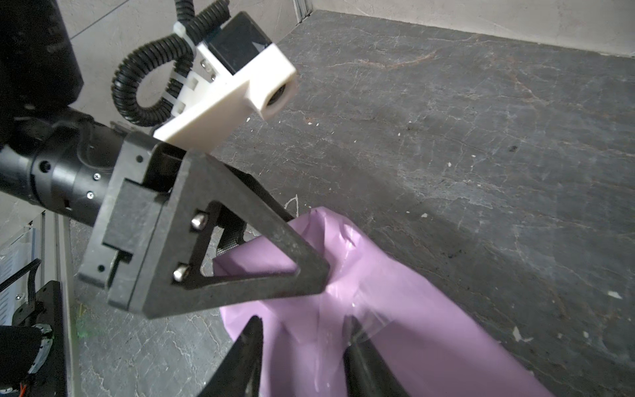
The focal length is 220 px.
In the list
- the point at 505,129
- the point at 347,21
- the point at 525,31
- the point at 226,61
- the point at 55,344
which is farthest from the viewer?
the point at 347,21

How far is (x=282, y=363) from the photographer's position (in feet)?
0.30

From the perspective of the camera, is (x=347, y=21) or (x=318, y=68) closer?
(x=318, y=68)

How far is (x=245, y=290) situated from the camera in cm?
10.1

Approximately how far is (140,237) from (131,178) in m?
0.02

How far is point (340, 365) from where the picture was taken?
0.287 ft

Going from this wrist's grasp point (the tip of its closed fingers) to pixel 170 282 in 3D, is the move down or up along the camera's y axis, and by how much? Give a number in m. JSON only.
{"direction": "up", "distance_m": 0.018}

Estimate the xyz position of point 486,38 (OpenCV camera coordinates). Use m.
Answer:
(0.274, -0.225, 0.334)

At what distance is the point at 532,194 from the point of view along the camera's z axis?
0.715 ft

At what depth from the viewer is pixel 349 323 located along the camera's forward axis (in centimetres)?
9.5

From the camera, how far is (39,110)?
10.8cm

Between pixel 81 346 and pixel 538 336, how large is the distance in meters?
0.49

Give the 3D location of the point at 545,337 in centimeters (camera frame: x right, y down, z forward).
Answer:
(18.4, 9.9, 16.9)

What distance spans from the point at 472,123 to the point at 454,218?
12.7cm

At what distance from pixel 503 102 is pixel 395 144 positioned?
135 mm

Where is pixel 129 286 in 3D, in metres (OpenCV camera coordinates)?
(-0.070, 0.033, 0.089)

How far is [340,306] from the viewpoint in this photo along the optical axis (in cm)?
10.1

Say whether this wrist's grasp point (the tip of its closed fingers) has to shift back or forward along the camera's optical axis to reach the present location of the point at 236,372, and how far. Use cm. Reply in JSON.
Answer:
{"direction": "back", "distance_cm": 3.0}

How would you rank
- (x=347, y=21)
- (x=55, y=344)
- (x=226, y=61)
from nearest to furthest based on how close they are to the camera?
(x=226, y=61)
(x=55, y=344)
(x=347, y=21)

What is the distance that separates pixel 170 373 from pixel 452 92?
1.547 feet

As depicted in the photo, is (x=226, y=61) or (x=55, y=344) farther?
(x=55, y=344)

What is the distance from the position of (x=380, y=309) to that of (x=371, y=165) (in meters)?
0.22

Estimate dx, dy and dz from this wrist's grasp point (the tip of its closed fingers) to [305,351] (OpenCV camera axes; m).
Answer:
(0.002, 0.011, 0.000)

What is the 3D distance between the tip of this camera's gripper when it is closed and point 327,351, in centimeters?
1.4

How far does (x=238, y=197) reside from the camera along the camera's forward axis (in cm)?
9.7

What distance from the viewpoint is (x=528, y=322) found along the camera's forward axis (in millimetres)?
176

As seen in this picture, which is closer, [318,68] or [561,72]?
[561,72]
